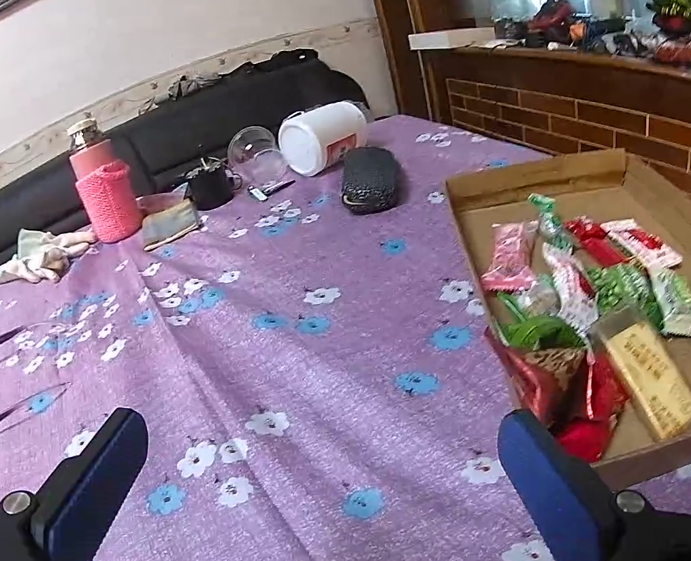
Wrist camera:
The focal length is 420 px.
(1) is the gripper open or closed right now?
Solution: wide open
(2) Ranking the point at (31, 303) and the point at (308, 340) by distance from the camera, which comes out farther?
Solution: the point at (31, 303)
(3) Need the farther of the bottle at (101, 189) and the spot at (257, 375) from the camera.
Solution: the bottle
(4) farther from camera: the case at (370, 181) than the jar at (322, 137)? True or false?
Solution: false
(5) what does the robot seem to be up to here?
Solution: maybe picking up or sorting wrapped snacks
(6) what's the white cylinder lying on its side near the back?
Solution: it looks like a white plastic jar or tub with a reddish label.
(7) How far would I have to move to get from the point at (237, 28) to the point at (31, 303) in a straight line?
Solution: 1.499 meters
